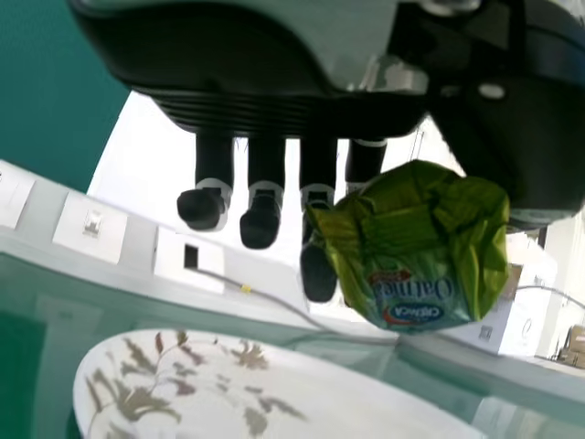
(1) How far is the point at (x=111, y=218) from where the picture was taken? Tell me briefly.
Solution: It's roughly 0.402 meters from the lens.
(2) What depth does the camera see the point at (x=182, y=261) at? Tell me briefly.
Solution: The camera is 0.442 meters from the point at (x=182, y=261).
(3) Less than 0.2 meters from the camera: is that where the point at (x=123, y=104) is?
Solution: no
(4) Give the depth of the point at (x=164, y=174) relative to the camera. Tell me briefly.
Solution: Depth: 0.487 meters.
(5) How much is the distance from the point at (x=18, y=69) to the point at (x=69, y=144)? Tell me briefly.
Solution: Roughly 0.123 meters.
